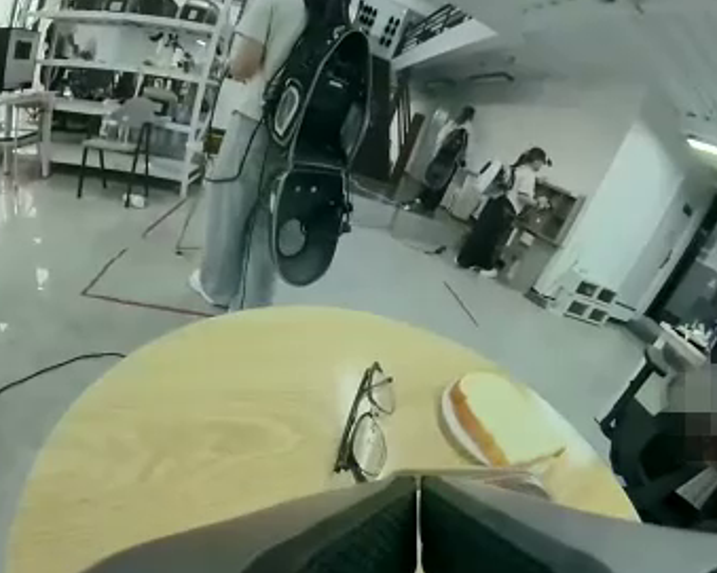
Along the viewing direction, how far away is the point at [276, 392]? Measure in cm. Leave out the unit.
30.7
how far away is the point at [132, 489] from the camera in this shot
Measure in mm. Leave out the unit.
186
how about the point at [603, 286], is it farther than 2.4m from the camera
Yes
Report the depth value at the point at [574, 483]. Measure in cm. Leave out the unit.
27.1
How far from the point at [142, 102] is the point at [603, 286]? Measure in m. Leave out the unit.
4.950
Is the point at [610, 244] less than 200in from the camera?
Yes
